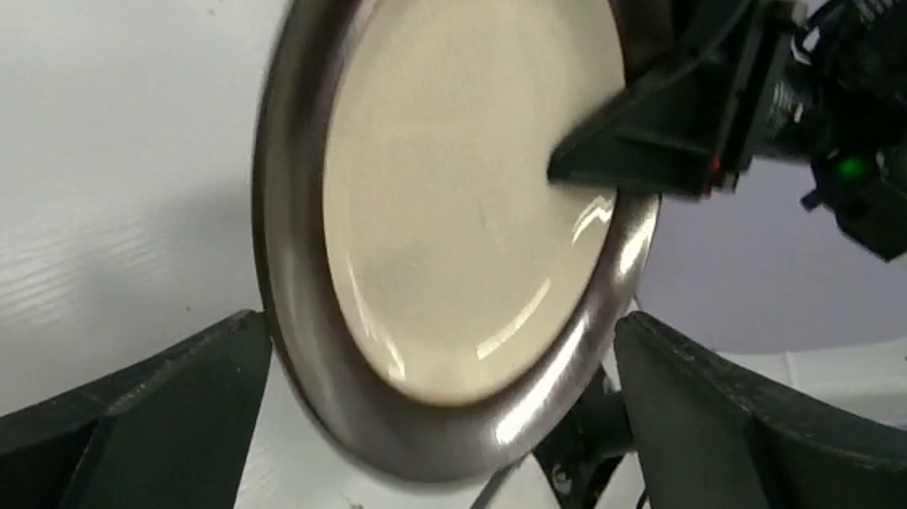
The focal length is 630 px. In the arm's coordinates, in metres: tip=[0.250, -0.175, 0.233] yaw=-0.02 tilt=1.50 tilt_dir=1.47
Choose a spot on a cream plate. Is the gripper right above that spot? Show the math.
Cream plate: pixel (464, 258)
Where the gripper would land: (347, 353)
Gap right in the picture: about 0.052 m
Gap up in the picture: about 0.055 m
Picture right, in the arm's axes = (cos(yaw), sin(yaw)) = (cos(-0.02), sin(-0.02)) = (1.000, -0.020)
Picture up, in the arm's axes = (-sin(yaw), cos(yaw)) = (0.020, 1.000)
Move = gap right * picture right + gap up * picture up = 0.052 * (1.000, -0.020) + 0.055 * (0.020, 1.000) = (0.053, 0.054) m
Target = tip + move = (0.250, -0.175) + (0.053, 0.054) = (0.303, -0.121) m
Distance to move = sqrt(0.053^2 + 0.054^2) = 0.076 m
Lined up (within 0.02 m)? 0.076 >= 0.02, so no
